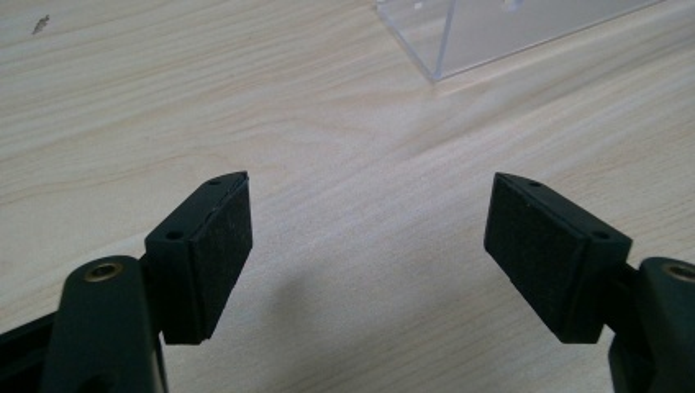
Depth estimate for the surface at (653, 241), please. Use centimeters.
Around 12.1 centimeters
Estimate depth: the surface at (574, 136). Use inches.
Around 5.6 inches
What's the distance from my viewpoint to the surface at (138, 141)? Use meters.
Around 0.150 meters
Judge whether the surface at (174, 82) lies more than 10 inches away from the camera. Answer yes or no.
No
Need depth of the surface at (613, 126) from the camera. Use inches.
Around 5.7 inches
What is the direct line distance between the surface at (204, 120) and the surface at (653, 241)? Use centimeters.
Around 17.7 centimeters
